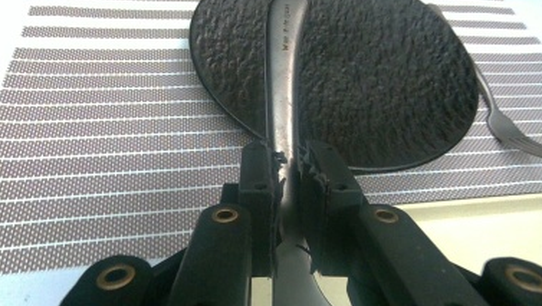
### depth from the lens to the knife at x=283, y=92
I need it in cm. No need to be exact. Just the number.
10

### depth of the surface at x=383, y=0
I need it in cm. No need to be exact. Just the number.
27

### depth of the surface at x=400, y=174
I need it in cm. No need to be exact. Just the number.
21

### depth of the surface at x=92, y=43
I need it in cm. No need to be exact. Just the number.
22

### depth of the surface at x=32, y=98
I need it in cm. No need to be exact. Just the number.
19

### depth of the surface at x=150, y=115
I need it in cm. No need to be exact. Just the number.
20

